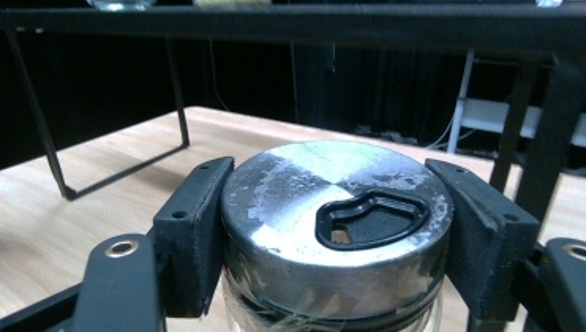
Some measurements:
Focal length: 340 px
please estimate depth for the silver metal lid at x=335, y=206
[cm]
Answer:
Approx. 8 cm.
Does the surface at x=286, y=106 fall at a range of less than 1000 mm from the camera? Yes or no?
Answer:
No.
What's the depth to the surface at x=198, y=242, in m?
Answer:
Approx. 0.07 m.
